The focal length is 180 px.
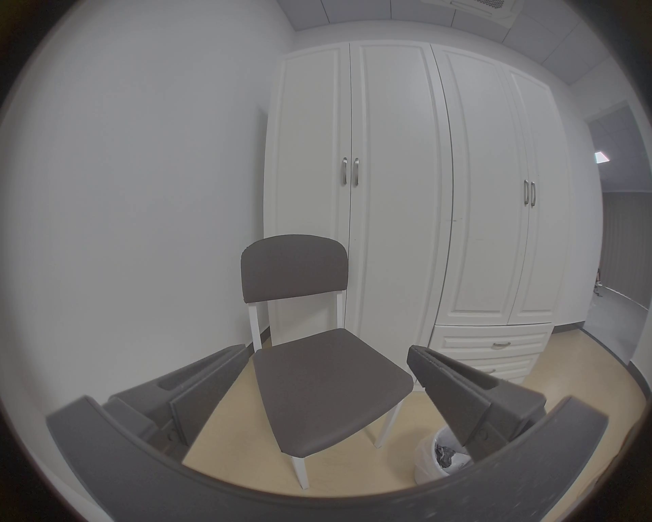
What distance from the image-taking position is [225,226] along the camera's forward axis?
2.689ft

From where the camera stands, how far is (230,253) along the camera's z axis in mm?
872

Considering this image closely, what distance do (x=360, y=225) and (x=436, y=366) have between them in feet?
2.116

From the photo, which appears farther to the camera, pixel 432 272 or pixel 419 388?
pixel 419 388

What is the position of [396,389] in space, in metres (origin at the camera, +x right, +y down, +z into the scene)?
(0.184, 0.333, 0.377)

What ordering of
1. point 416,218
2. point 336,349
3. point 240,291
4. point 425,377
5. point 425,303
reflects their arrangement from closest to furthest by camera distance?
point 425,377, point 336,349, point 416,218, point 425,303, point 240,291

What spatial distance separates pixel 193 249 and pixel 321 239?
0.549m

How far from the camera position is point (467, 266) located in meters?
0.589

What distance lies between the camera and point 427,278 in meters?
0.643

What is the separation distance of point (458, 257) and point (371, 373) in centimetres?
53.9

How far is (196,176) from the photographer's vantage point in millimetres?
605

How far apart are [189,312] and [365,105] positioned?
44.84 inches

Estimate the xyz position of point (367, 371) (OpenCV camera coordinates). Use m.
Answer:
(0.122, 0.316, 0.450)

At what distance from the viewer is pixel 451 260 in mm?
604

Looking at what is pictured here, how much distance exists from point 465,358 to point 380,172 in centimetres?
93.3

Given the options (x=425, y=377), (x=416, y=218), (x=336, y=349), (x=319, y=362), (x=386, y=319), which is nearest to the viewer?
(x=425, y=377)

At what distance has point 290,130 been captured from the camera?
66.4cm

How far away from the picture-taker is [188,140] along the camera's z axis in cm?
52.1

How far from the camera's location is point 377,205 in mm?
642

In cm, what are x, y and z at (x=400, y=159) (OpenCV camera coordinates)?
(28.5, -38.7, 58.3)

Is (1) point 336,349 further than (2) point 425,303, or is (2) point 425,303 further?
(2) point 425,303

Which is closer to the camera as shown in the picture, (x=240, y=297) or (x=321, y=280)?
(x=321, y=280)

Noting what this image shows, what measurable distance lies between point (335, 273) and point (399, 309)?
32.1 centimetres
